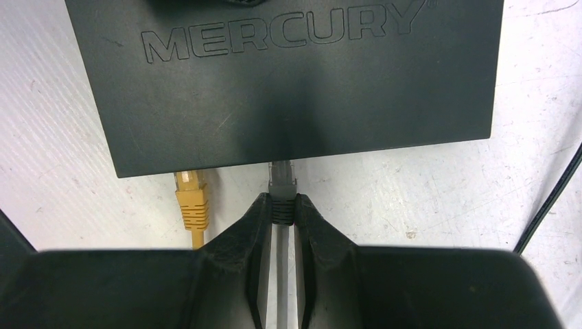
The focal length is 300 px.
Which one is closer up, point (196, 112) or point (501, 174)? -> point (196, 112)
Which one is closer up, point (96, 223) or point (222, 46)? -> point (222, 46)
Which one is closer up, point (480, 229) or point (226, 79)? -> point (226, 79)
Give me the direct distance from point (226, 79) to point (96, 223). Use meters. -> 0.114
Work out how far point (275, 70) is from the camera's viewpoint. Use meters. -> 0.111
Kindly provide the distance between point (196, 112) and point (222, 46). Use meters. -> 0.027
